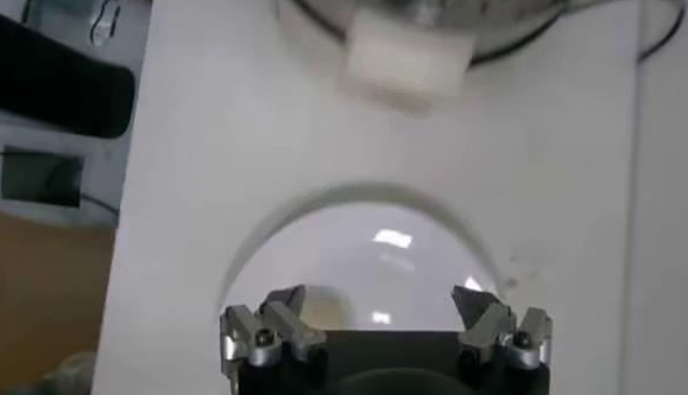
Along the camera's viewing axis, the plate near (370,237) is 0.42m out.
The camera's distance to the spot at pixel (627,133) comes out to 0.47m.
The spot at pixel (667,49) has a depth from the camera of 0.48m.
